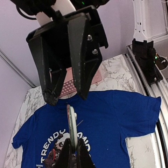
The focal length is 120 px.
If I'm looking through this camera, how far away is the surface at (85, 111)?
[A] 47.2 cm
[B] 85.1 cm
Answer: A
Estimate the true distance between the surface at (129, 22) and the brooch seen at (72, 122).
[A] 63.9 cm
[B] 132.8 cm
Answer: A
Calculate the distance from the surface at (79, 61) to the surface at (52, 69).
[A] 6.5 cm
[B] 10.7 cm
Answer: A
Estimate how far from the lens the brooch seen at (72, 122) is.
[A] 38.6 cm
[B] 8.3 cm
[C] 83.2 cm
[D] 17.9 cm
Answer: B
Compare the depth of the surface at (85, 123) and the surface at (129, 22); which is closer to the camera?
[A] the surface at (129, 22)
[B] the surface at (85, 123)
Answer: B
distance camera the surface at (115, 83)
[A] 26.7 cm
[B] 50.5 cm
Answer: B
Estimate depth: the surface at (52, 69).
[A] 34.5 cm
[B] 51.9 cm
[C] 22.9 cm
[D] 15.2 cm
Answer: D
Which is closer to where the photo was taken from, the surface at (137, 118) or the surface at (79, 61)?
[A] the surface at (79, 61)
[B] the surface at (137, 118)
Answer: A
